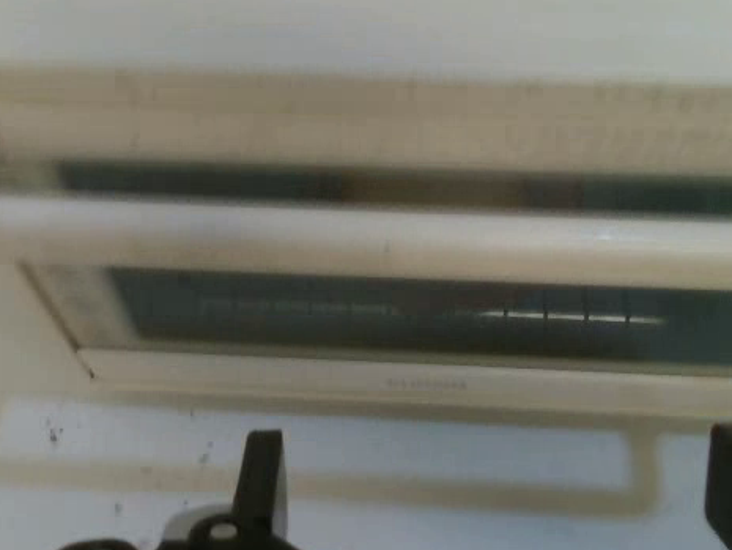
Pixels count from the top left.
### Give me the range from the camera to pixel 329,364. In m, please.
0.508 m

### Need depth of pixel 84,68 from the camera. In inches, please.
12.1 in

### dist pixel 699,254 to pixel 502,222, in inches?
2.4 in

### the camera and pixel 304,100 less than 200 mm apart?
nope

